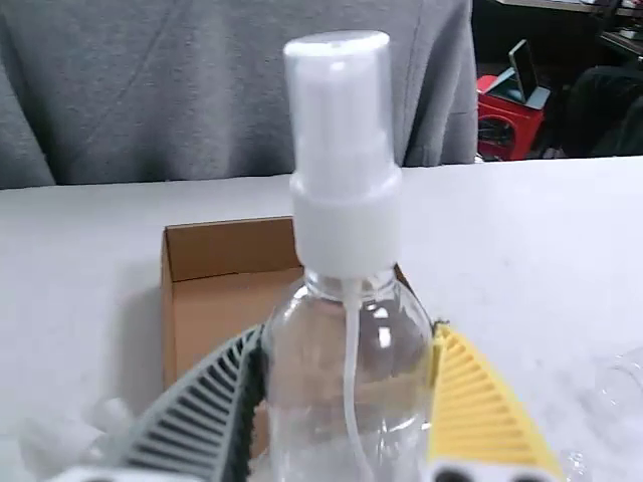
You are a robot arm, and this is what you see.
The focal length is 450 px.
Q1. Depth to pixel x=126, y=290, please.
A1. 34.7 cm

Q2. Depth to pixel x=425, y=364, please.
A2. 11.0 cm

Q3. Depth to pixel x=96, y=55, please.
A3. 43.5 cm

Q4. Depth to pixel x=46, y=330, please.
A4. 31.5 cm

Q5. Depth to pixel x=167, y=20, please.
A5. 42.9 cm

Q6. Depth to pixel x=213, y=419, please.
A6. 9.1 cm

